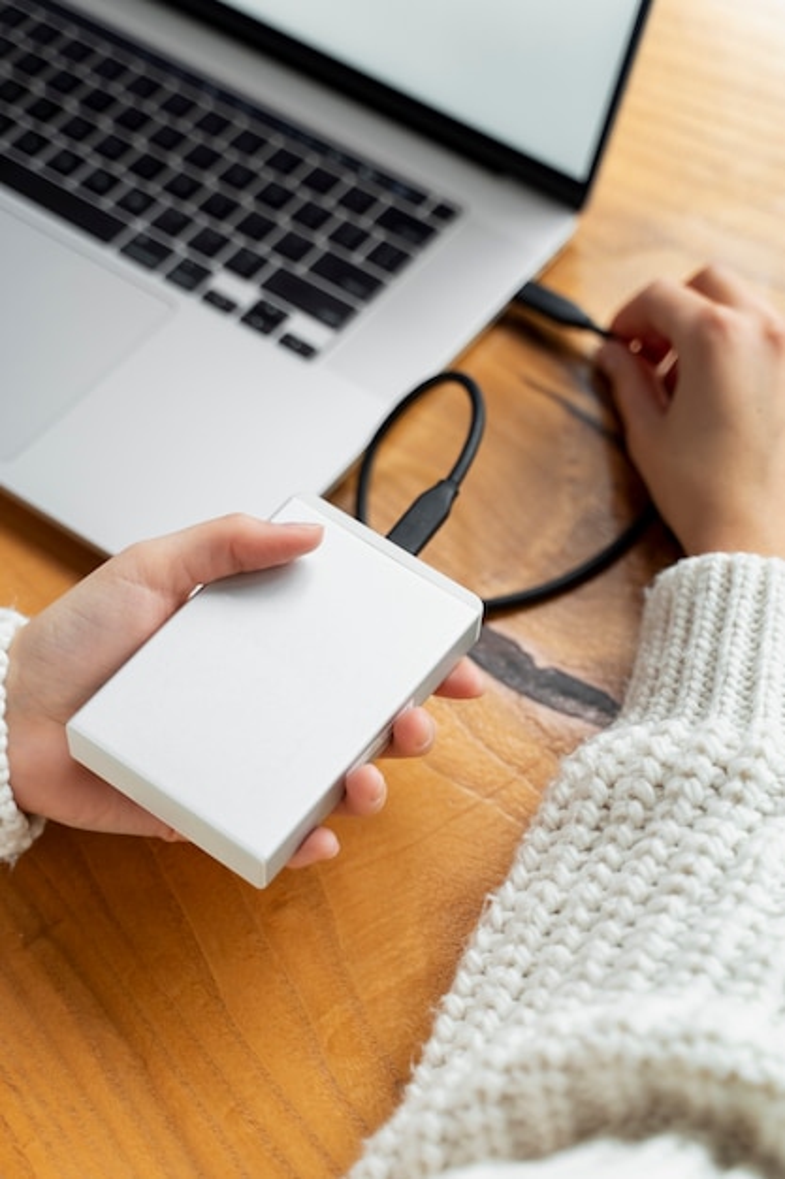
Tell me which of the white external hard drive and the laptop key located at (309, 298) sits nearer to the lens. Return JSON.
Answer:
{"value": "white external hard drive"}
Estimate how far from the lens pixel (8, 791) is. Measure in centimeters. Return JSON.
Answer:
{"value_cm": 64.8}
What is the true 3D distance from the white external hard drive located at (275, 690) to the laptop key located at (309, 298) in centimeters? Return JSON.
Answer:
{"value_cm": 21.2}
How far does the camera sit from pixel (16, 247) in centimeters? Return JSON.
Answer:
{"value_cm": 78.8}
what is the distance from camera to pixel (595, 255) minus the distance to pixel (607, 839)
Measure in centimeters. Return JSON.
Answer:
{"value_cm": 17.9}
